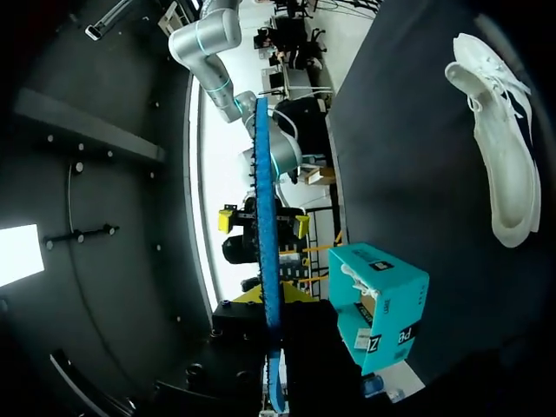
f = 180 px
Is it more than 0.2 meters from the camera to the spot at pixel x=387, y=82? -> Yes
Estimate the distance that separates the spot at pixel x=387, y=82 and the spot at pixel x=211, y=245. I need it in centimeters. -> ~351.4 centimeters
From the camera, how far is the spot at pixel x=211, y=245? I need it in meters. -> ~3.334 meters
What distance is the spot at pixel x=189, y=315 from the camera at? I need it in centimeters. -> ~305.6 centimeters
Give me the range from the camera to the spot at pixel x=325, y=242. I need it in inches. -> ~128.1 inches
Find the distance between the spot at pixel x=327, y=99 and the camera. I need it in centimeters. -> ~254.7 centimeters
